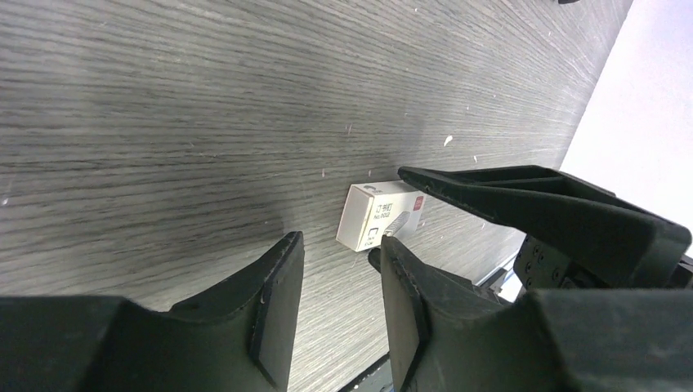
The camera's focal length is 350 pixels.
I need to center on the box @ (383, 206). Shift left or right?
Right.
